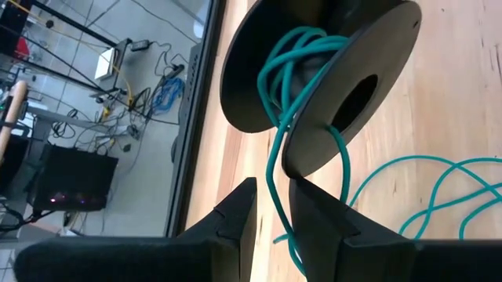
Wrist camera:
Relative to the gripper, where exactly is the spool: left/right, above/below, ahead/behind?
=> 27 mm right, 63 mm up and 15 mm back from the fingertips.
